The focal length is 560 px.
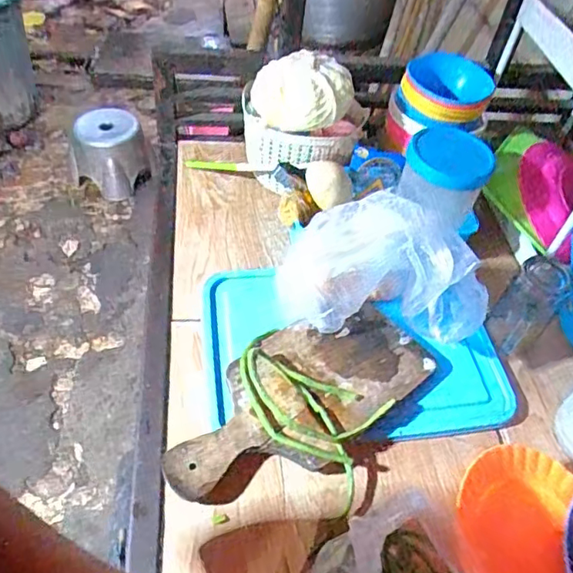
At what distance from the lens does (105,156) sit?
74.93 inches

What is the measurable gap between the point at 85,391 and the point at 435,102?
115.1 centimetres

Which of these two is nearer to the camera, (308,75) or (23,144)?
(308,75)

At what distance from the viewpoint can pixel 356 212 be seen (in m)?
0.615

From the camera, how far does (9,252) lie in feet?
5.943

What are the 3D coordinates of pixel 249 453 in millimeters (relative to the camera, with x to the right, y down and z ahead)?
(-40, 180, 606)

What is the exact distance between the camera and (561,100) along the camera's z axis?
1010 millimetres

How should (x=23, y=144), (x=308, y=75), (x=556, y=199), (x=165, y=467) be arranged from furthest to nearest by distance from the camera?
(x=23, y=144) → (x=556, y=199) → (x=308, y=75) → (x=165, y=467)

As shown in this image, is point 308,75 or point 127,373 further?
point 127,373

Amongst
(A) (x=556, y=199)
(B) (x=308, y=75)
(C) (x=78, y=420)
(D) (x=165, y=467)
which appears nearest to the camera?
(D) (x=165, y=467)

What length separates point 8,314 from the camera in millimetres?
1656

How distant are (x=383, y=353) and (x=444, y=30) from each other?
1.233m

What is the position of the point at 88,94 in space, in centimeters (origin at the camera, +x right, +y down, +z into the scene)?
(-81.6, -79.1, 229.3)

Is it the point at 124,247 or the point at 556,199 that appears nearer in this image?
the point at 556,199

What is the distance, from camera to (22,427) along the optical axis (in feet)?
4.809

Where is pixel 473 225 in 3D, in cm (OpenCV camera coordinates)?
(26.7, -8.7, 79.4)

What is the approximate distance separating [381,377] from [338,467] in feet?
0.400

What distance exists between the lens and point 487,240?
2.923ft

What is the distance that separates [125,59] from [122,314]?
1213mm

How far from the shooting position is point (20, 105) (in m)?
2.000

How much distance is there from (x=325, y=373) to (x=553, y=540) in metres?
0.293

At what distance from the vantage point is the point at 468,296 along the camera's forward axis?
0.627 m

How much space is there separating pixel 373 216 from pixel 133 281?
1242mm
